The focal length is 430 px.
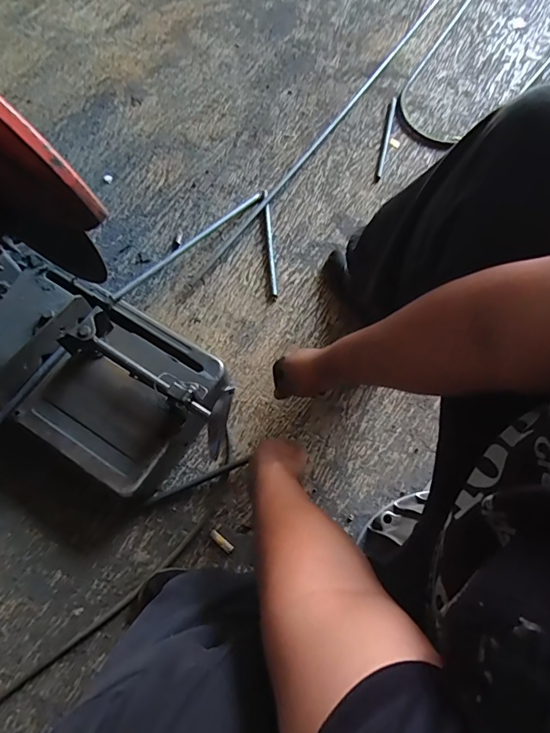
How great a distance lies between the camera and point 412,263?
0.532 metres

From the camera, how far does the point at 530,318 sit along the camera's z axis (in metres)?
0.277

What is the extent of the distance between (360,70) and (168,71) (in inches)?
18.40

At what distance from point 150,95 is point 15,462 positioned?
34.18 inches

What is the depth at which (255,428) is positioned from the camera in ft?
2.373

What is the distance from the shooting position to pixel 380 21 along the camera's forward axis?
1.138m

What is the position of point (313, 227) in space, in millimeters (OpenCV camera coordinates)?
(79, -285, 884)

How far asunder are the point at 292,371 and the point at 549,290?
343 millimetres

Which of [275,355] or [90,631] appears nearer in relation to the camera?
[90,631]

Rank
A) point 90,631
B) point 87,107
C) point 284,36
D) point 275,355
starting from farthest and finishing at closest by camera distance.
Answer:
point 284,36 > point 87,107 > point 275,355 > point 90,631

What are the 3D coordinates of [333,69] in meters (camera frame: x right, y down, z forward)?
(0.144, -0.729, 1.063)

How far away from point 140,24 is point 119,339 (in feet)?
3.050

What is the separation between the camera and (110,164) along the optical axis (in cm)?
92.9

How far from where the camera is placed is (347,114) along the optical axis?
991 mm

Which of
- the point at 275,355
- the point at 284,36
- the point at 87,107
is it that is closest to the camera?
the point at 275,355

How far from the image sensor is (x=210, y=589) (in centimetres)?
50.8

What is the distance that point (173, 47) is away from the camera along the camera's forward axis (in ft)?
3.528

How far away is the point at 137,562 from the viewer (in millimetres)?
639

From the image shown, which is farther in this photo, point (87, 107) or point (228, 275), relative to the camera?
point (87, 107)

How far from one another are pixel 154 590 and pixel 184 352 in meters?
0.355

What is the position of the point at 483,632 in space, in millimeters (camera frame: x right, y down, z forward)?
(79, 101, 161)

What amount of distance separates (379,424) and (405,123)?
0.718 metres

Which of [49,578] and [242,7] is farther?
[242,7]
